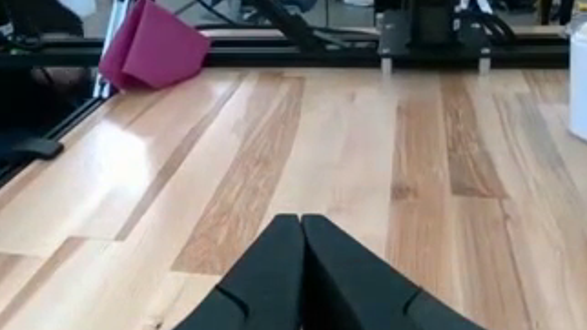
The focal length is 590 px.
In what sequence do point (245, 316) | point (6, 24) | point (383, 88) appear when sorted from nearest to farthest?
point (245, 316)
point (383, 88)
point (6, 24)

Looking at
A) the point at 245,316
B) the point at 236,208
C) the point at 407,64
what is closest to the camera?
the point at 245,316

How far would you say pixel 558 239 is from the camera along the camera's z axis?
15.55 inches

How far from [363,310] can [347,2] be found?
1.02 metres

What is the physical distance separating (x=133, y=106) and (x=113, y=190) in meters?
0.19

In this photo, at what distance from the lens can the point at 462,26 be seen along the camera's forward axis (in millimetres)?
702

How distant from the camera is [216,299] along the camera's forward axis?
72mm

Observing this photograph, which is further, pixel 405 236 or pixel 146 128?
pixel 146 128

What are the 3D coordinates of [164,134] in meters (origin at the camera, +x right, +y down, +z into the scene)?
(-0.126, -0.030, 0.569)

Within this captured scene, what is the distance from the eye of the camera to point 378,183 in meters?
0.47

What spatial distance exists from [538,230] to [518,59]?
338 mm

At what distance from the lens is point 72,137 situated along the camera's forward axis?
1.868 ft

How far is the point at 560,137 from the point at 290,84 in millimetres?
283

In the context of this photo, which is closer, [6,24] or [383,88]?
[383,88]

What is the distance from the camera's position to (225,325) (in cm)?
6.6

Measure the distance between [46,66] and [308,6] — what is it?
0.47m

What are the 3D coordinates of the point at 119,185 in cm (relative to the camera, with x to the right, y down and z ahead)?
(-14.4, 1.6, 47.9)

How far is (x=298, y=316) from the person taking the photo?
7.2 cm

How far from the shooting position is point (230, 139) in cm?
55.0

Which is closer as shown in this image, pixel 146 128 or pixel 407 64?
pixel 146 128

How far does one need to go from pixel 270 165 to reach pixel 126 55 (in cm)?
26.5

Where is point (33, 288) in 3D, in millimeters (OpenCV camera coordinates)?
(-164, 78, 365)

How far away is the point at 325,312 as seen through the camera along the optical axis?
3.34 inches
